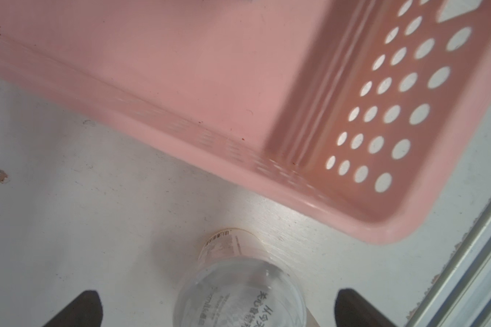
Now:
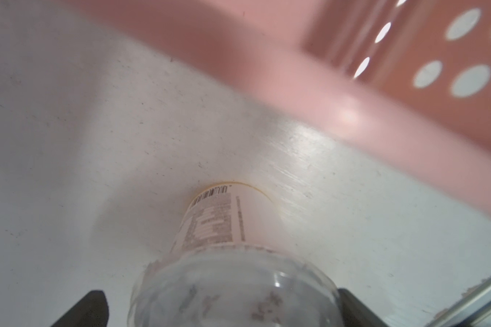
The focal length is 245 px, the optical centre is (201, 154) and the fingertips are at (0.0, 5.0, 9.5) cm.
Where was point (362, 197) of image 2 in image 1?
[316, 239]
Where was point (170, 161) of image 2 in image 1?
[185, 216]
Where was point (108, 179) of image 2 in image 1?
[142, 230]
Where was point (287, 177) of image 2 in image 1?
[264, 226]
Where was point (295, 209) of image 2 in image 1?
[272, 249]
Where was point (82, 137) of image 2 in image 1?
[127, 201]
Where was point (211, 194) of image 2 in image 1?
[218, 236]
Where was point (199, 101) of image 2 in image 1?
[205, 177]
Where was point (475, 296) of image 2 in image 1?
[417, 319]
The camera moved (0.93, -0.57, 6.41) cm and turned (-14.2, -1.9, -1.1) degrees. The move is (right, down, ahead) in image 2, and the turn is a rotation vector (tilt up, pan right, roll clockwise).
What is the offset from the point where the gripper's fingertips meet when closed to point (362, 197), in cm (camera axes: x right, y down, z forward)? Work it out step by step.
In image 1: (316, 239)
Lens distortion: small
With the camera's turn undone = (316, 239) rotated by (14.2, 1.9, 1.1) degrees = (319, 178)
Parallax in x = 319 − 362 = -43 px
Pixels from centre = 319 − 201 = 118 px
Depth = (focal length × move right − pixels from centre × move ahead) / parallax = (245 × 0.93 − 118 × 6.41) / (-43) = (227.85 − 756.38) / (-43) = -528.53 / (-43) = 12.3 cm
Right of the camera ≈ 8.0 cm
Down from the camera ≈ 2.0 cm
From the fingertips = (right, down, depth) − fingertips = (8.0, 2.0, 12.3) − (0.0, 5.0, 9.5) = (8.0, -3.0, 2.8) cm
Between the fingers? no
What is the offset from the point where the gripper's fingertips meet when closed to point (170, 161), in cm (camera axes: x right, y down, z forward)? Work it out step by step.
In image 1: (185, 216)
Lens distortion: small
With the camera's turn undone = (185, 216) rotated by (14.2, 1.9, 1.1) degrees = (193, 154)
Parallax in x = 193 − 170 = 23 px
Pixels from centre = 193 − 201 = -8 px
Depth = (focal length × move right − pixels from centre × move ahead) / parallax = (245 × 0.93 − (-8) × 6.41) / 23 = (227.85 − (-51.28)) / 23 = 279.13 / 23 = 12.1 cm
Right of the camera = (x − centre x) × depth / focal length = (170 − 201) × 12.1 / 245 = -1.5 cm
Down from the camera = (y − centre y) × depth / focal length = (161 − 154) × 12.1 / 245 = 0.3 cm
From the fingertips = (right, down, depth) − fingertips = (-1.5, 0.3, 12.1) − (0.0, 5.0, 9.5) = (-1.5, -4.7, 2.6) cm
Between the fingers? no
